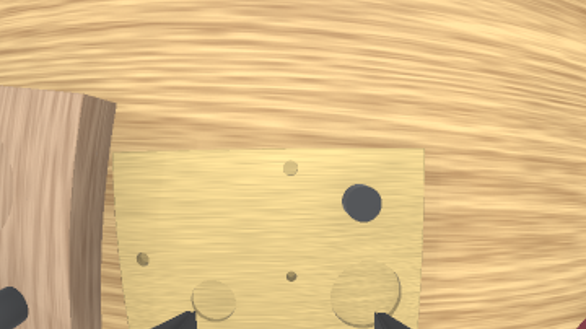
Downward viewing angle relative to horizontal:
87 degrees
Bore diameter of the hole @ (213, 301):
2.2 cm
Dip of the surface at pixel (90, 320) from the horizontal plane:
90 degrees
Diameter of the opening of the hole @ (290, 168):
0.7 cm
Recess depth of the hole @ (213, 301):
0.3 cm
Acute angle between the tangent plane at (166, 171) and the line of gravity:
90 degrees
